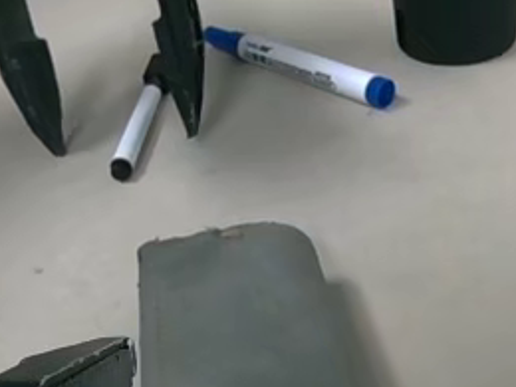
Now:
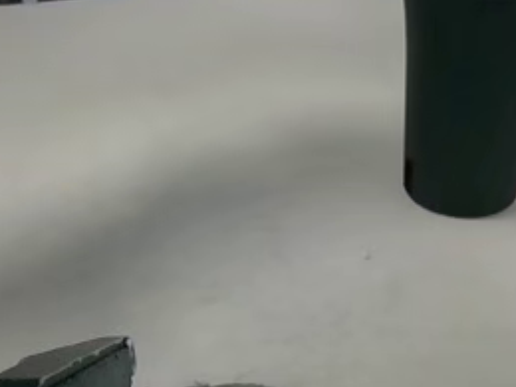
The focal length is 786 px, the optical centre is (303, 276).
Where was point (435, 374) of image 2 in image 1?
[453, 214]
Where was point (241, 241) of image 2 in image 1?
[236, 123]
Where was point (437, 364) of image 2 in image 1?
[453, 205]
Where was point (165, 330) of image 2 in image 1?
[169, 214]
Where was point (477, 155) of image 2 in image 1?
out of view
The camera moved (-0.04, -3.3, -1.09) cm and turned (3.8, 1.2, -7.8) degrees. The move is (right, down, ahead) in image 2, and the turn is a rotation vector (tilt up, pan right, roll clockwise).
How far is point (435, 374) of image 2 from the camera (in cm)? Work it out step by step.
Same point in image 1: (453, 214)
Lens distortion: small
Corrected for the turn = (453, 214) rotated by (-3.8, -1.2, 7.8) degrees = (439, 286)
Parallax in y = 286 − 374 = -88 px
Pixels from centre = 286 − 276 = 10 px
Depth = (focal length × move down − pixels from centre × move ahead) / parallax = (786 × (-3.3) − 10 × (-1.09)) / (-88) = (-2593.8 − (-10.9)) / (-88) = -2582.9 / (-88) = 29.4 cm
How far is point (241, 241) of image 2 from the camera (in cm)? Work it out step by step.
Same point in image 1: (236, 123)
Lens distortion: small
Corrected for the turn = (236, 123) rotated by (-3.8, -1.2, 7.8) degrees = (238, 167)
Parallax in y = 167 − 241 = -74 px
Pixels from centre = 167 − 276 = -109 px
Depth = (focal length × move down − pixels from centre × move ahead) / parallax = (786 × (-3.3) − (-109) × (-1.09)) / (-74) = (-2593.8 − 118.81) / (-74) = -2712.61 / (-74) = 36.7 cm
